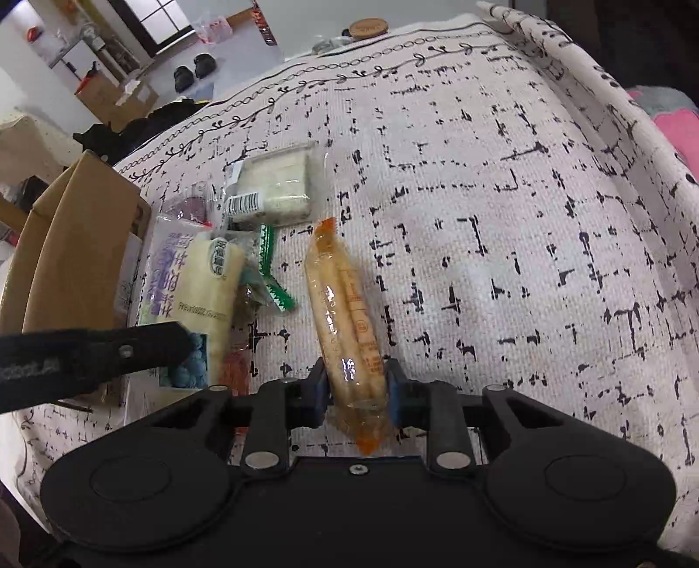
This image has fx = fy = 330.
[request] What's the distance to pixel (434, 54) from the camera position, in inches? Tell me briefly.
[reply] It's roughly 8.7 inches from the lens.
[request] Pixel (106, 167) vs the orange-ended biscuit packet at (345, 315): is the first one farther from the camera?
[reply] Yes
[request] Estimate the distance between the camera and pixel (271, 365). Answer in inches. Tell me briefly.
[reply] Somewhere near 6.9 inches.
[request] i need the depth for pixel (484, 131)
Answer in inches. Tell me briefly.
[reply] Approximately 7.2 inches.
[request] From where this photo was taken, how far away is pixel (211, 57), in inches? Tell me briefly.
[reply] Roughly 51.8 inches.
[request] camera to pixel (571, 364) distance pls
Answer in inches. Tell me briefly.
[reply] Somewhere near 4.9 inches.
